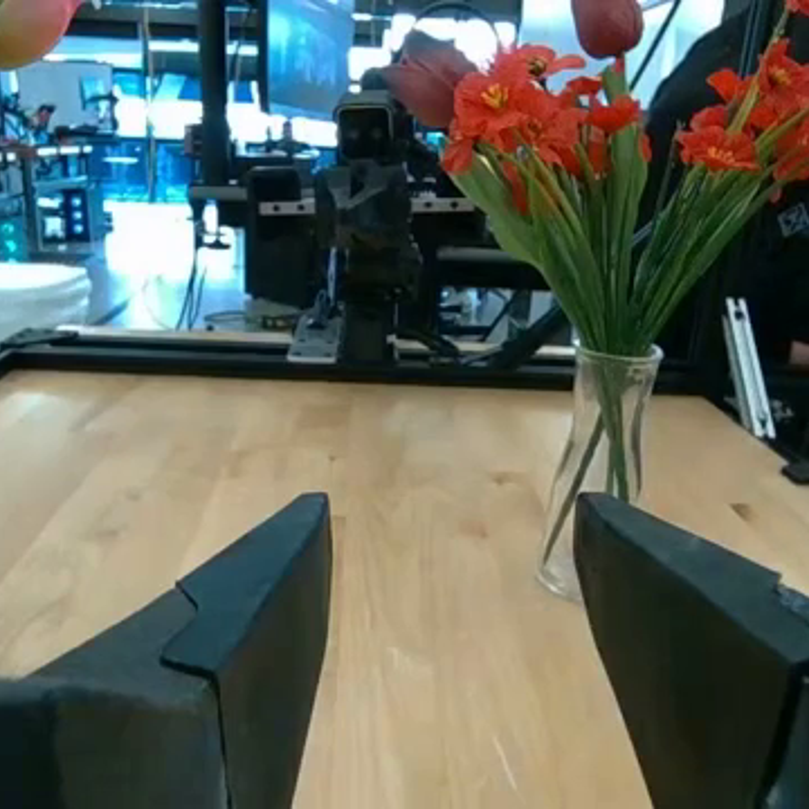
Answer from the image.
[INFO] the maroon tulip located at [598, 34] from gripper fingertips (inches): 14
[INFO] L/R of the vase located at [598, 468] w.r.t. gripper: right
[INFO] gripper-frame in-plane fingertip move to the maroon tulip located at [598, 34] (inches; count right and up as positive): [4, 4]
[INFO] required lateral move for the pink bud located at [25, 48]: left
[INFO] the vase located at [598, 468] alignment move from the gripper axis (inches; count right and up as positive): [4, -5]
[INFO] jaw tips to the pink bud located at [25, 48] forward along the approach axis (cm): 11
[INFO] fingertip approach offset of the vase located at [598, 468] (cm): 28
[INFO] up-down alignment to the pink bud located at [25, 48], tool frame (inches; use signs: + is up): 3
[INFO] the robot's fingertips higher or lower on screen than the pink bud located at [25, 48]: lower
